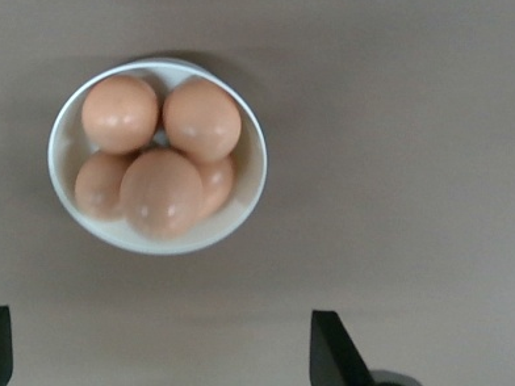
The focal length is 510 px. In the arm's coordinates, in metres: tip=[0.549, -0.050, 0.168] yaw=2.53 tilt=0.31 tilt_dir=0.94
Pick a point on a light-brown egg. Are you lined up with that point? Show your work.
Light-brown egg: at (202, 124)
Spot straight below the gripper: (176, 161)
Error right in the image ≈ 0.014 m
Error up in the image ≈ 0.018 m
Image right, in the arm's axes = (cos(yaw), sin(yaw)) = (cos(2.53), sin(2.53)) = (-0.819, 0.574)
Image up, in the arm's axes = (-sin(yaw), cos(yaw)) = (-0.574, -0.819)
Move = error right × image right + error up × image up = 0.014 × (-0.819, 0.574) + 0.018 × (-0.574, -0.819) = (-0.022, -0.007) m
New position = tip + move = (0.549, -0.050) + (-0.022, -0.007) = (0.527, -0.057) m
Length of the move = √((-0.022)² + (-0.007)²) = 0.023 m
Lined up (within 0.02 m)? 0.023 ≥ 0.02, so no
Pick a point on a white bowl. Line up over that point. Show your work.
White bowl: at (68, 150)
Spot straight below the gripper: (176, 161)
Error right in the image ≈ -0.063 m
Error up in the image ≈ -0.006 m (measured parallel to the ground, though from here the point appears above the landing spot)
Image right, in the arm's axes = (cos(yaw), sin(yaw)) = (cos(2.53), sin(2.53)) = (-0.819, 0.574)
Image up, in the arm's axes = (-sin(yaw), cos(yaw)) = (-0.574, -0.819)
Move = error right × image right + error up × image up = -0.063 × (-0.819, 0.574) + (-0.006) × (-0.574, -0.819) = (0.055, -0.031) m
New position = tip + move = (0.549, -0.050) + (0.055, -0.031) = (0.604, -0.081) m
Length of the move = √(0.055² + (-0.031)²) = 0.063 m
Lined up to begin with (within 0.02 m)? 0.063 ≥ 0.02, so no
